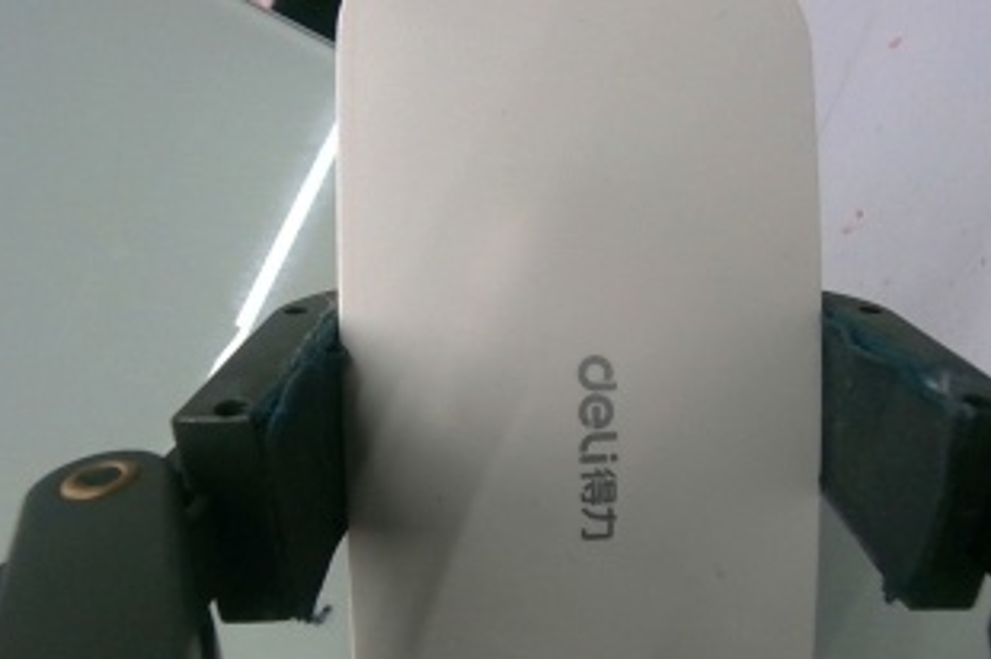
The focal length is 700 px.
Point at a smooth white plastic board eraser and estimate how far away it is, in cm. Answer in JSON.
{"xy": [580, 286], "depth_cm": 9.3}
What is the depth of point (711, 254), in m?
0.094
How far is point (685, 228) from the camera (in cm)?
9.3
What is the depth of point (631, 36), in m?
0.092
